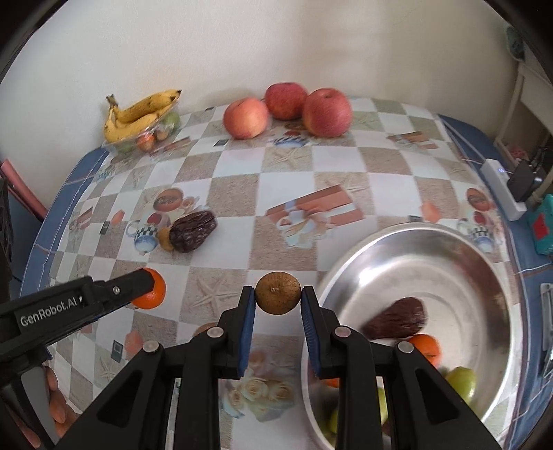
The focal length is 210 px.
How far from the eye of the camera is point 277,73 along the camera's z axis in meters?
0.330

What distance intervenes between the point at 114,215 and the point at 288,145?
29.5 centimetres

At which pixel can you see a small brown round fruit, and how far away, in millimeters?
[277,293], 115 millimeters

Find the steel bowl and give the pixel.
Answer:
[481,259]

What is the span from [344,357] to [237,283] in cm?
14.2

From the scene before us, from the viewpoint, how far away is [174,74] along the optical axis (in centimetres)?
32.0

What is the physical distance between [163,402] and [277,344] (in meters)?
0.125

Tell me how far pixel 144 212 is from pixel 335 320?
0.930 ft

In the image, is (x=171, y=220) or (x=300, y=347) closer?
(x=300, y=347)

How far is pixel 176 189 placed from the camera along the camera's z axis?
0.269m

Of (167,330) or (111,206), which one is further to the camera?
(111,206)

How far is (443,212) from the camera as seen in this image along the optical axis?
7.64 inches

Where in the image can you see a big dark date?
(192,231)

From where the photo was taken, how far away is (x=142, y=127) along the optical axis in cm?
30.5

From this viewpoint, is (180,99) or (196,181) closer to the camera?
(196,181)

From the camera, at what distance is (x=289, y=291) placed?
0.378 feet

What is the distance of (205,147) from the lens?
0.308 meters

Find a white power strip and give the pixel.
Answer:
(501, 189)

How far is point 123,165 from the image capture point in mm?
349

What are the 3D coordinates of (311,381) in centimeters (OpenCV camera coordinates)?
(2.5, 10.1, 12.4)

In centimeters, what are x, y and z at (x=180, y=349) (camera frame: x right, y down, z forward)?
(-3.9, 4.5, 7.2)
